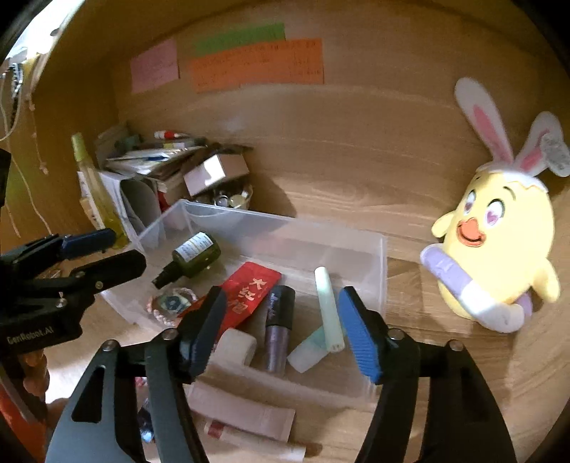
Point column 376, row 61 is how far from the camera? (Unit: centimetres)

The range from the camera to point column 376, row 61 is 18.0 cm.

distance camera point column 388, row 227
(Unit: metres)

Point column 388, row 227 is at a depth of 0.311 m.

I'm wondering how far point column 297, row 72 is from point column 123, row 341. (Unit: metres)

Point column 123, row 341 and point column 297, row 72 are 0.397 m apart.

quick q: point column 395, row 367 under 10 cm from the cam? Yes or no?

yes

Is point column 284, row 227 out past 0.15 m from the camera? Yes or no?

yes

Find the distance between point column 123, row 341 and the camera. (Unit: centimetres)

Point column 123, row 341 appears at a camera distance of 19.1 cm.

